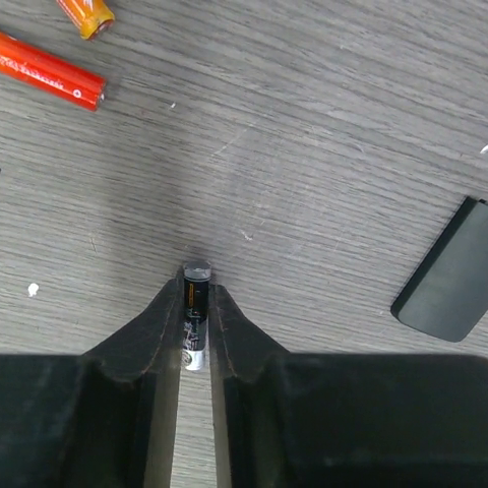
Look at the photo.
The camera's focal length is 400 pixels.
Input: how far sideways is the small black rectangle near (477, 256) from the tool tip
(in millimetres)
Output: 111 millimetres right
